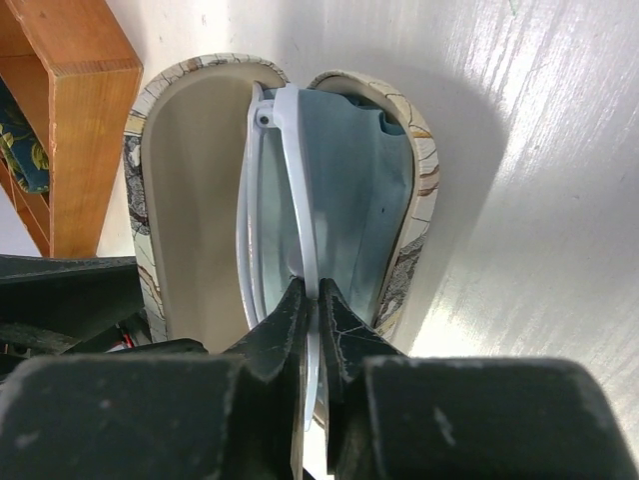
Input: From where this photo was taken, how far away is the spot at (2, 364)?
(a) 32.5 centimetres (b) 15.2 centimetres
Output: (b) 15.2 centimetres
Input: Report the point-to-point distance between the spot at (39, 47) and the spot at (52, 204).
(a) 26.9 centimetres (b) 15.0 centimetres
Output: (b) 15.0 centimetres
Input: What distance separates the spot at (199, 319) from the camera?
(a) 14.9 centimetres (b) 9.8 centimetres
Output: (a) 14.9 centimetres
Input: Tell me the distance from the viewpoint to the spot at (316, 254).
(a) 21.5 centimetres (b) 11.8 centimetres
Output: (b) 11.8 centimetres
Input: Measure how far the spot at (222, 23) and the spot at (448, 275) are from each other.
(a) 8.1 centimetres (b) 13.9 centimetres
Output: (b) 13.9 centimetres
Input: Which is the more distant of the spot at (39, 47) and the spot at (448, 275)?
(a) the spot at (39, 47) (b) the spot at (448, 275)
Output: (a) the spot at (39, 47)
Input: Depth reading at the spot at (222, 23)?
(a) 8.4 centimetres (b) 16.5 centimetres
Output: (b) 16.5 centimetres
